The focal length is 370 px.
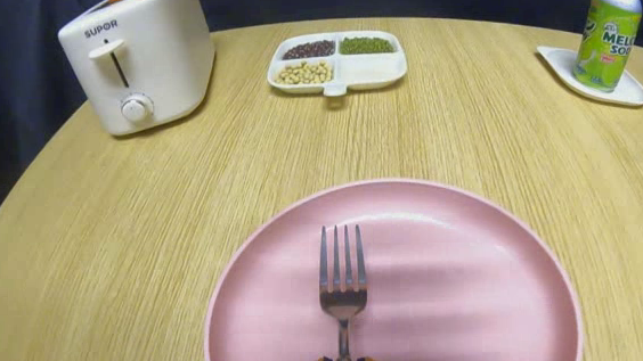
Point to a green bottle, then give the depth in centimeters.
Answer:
(609, 30), 28.2 centimeters

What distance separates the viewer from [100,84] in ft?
1.056

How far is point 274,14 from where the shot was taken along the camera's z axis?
0.695 metres

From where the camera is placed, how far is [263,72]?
1.492 ft

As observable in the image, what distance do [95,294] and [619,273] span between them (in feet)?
1.243

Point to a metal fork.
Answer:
(344, 279)

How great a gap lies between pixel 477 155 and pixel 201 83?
0.300 m

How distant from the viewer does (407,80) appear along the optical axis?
402mm

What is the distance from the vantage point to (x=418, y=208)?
0.243 metres

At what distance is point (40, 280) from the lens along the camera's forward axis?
9.69 inches

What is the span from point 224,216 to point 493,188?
20.8 centimetres

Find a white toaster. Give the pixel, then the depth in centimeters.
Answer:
(139,57), 31.3 centimeters

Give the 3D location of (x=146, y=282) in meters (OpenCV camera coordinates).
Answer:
(-0.126, 0.080, 0.236)

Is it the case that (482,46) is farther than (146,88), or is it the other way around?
(482,46)

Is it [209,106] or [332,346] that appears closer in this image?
[332,346]

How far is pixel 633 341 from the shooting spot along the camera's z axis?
15.0 cm

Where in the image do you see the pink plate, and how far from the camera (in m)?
(473, 300), 0.194 m

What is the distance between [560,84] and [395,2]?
390 millimetres

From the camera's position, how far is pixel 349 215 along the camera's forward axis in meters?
0.247

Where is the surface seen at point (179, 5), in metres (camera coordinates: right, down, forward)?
(-0.152, -0.216, 0.336)

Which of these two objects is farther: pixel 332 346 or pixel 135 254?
pixel 135 254
